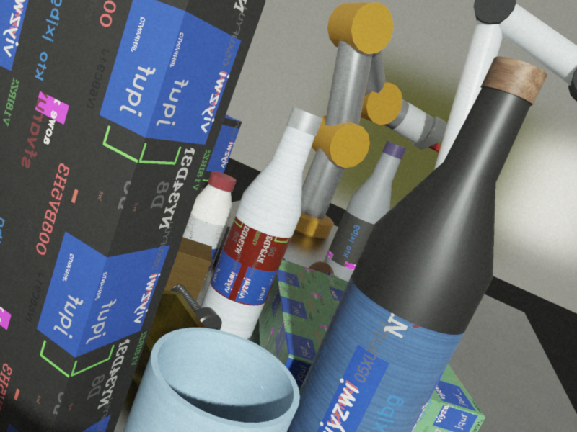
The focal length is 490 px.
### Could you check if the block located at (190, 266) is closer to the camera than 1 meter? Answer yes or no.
yes

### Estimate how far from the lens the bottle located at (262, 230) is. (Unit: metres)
roughly 0.456 meters

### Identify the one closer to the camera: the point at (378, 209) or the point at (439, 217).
the point at (439, 217)

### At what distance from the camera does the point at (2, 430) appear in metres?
roughly 0.247 meters

